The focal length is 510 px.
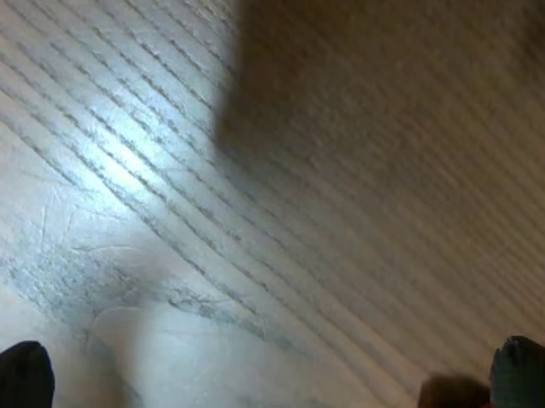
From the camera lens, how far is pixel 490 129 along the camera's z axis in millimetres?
148

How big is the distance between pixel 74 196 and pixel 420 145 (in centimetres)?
10.8

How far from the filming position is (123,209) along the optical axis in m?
0.16

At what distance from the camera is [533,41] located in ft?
0.45

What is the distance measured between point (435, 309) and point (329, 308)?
0.04m

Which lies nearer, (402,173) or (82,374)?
(402,173)

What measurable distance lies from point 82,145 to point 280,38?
6.7cm

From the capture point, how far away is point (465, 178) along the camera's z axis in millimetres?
154

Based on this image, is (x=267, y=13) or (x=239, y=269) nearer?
(x=267, y=13)

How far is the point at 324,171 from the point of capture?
155mm

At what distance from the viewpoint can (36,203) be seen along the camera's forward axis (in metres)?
0.16

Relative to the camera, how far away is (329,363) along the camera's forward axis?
183 millimetres

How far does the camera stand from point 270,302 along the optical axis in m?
0.17

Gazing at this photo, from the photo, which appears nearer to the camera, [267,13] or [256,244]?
[267,13]

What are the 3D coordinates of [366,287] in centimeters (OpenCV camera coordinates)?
(3.1, 2.8, 17.0)

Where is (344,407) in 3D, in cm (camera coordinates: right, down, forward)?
(2.7, 7.5, 19.1)

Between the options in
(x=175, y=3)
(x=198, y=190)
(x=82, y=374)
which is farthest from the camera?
(x=82, y=374)

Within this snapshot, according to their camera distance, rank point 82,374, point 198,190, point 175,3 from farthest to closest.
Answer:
point 82,374 > point 198,190 > point 175,3

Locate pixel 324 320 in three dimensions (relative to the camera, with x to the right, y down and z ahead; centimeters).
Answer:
(1.8, 4.0, 17.6)

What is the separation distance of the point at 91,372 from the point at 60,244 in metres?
0.05

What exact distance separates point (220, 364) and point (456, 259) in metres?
0.09

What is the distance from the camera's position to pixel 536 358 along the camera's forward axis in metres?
0.09
